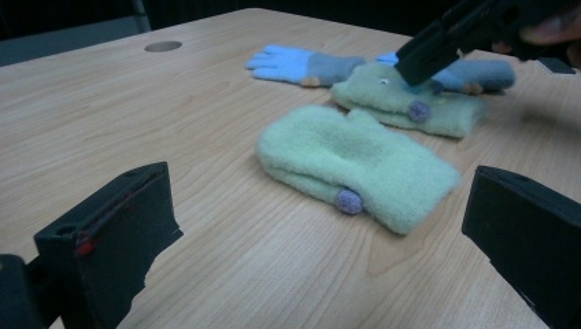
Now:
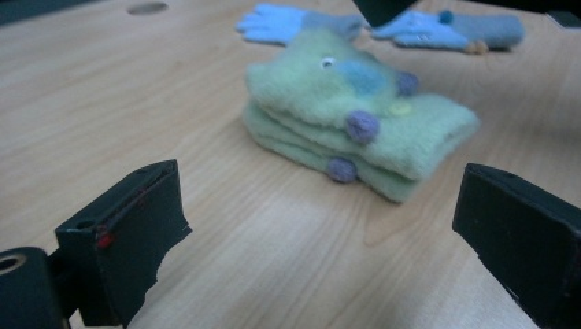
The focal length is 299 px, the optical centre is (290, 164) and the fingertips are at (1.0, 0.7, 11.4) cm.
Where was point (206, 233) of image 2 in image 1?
[213, 260]
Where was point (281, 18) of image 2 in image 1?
[288, 58]
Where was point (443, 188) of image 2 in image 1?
[444, 221]
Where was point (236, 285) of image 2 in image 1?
[242, 312]
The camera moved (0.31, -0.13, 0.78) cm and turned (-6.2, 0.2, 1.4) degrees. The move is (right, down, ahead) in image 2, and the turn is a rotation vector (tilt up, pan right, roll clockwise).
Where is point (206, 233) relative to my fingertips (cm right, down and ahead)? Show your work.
Same point in image 1: (213, 260)
Lens distortion: small
With the camera's turn undone = (213, 260) rotated by (6.2, -0.2, -1.4) degrees = (216, 227)
Parallax in x = 216 - 206 = 10 px
Pixels from centre = 216 - 290 = -74 px
Depth = (focal length × move right - pixels from centre × move ahead) / parallax = (299 × 0.31 - (-74) × 0.78) / 10 = (92.69 - (-57.72)) / 10 = 150.41 / 10 = 15.0 cm
Right of the camera = (x - centre x) × depth / focal length = (206 - 290) × 15.0 / 299 = -4.2 cm
Down from the camera = (y - centre y) × depth / focal length = (233 - 164) × 15.0 / 299 = 3.5 cm
From the fingertips = (right, down, depth) - fingertips = (-4.2, 3.5, 15.0) - (1.0, 0.7, 11.4) = (-5.2, 2.8, 3.6) cm
If I closed now, would that point be between the fingertips? no
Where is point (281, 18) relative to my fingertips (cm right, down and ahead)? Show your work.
Same point in image 1: (288, 58)
Lens distortion: small
With the camera's turn undone = (288, 58) rotated by (6.2, -0.2, -1.4) degrees = (284, 20)
Parallax in x = 284 - 281 = 3 px, too small to triangulate
Depth by eye ≈ 31.1 cm
Right of the camera = (x - centre x) × depth / focal length = (281 - 290) × 31.1 / 299 = -0.9 cm
Down from the camera = (y - centre y) × depth / focal length = (18 - 164) × 31.1 / 299 = -15.2 cm
From the fingertips = (right, down, depth) - fingertips = (-0.9, -15.2, 31.1) - (1.0, 0.7, 11.4) = (-1.9, -15.9, 19.7) cm
If I closed now, would that point be between the fingertips? no
